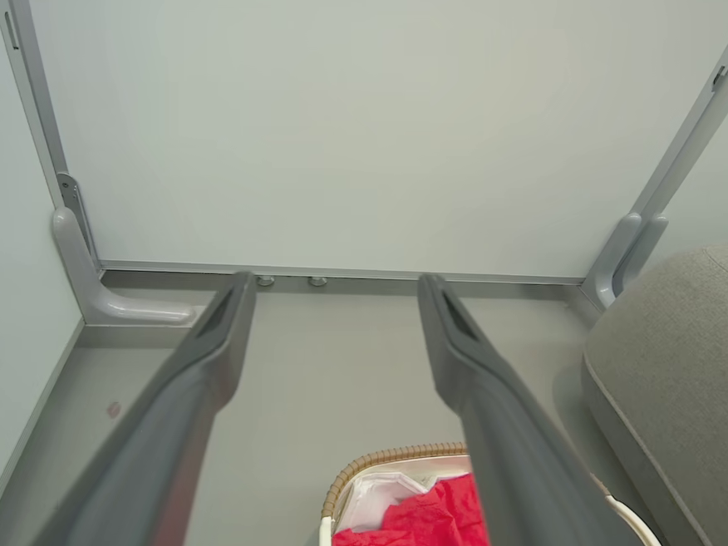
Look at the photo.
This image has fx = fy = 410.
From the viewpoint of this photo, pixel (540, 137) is 65.1 centimetres away.
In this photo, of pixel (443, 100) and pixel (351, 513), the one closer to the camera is pixel (351, 513).
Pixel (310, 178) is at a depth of 62.0 centimetres.
